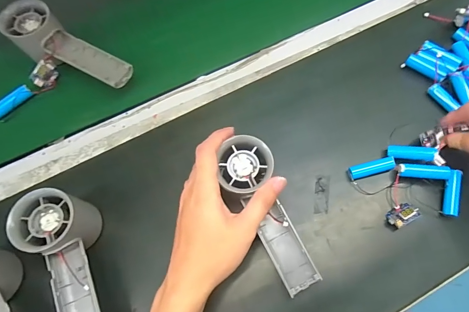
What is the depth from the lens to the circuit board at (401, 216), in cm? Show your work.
Edge pixels: (386, 223), (416, 207)
Physical span parallel to the image plane ≈ 3.6 cm
Span in pixels = √((416 - 386)² + (223 - 207)²) = 34 px
Focal length ≈ 310 px
Distance = focal length × physical span / span in pixels = 310 × 3.6 / 34 = 32.8 cm
